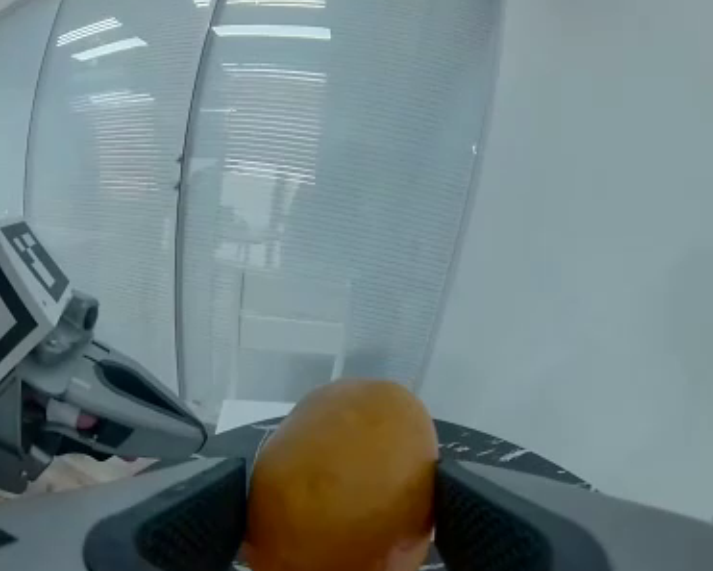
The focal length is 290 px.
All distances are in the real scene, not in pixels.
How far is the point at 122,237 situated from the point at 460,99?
147.9cm

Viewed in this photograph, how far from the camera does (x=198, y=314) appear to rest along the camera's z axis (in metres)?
1.150

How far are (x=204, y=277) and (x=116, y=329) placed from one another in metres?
0.609

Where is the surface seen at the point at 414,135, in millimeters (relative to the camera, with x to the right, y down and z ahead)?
(207, -539, 989)

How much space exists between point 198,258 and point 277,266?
0.343 metres

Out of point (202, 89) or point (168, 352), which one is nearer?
point (202, 89)

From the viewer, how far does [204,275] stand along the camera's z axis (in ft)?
3.660

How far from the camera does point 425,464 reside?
7.8 cm

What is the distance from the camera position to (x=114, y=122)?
93.3 centimetres

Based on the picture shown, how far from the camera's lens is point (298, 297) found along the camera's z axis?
0.878m

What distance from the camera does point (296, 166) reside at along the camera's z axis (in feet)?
3.359

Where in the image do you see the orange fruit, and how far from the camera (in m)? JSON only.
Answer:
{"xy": [343, 495], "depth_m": 0.065}

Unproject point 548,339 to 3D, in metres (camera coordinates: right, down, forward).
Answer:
(0.475, 0.122, 0.635)

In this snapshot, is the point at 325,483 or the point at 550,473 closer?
the point at 325,483

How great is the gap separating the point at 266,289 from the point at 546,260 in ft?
2.608

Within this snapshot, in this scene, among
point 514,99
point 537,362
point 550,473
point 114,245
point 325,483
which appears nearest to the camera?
point 325,483

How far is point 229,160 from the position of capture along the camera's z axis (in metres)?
1.016

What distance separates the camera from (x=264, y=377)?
1113 millimetres
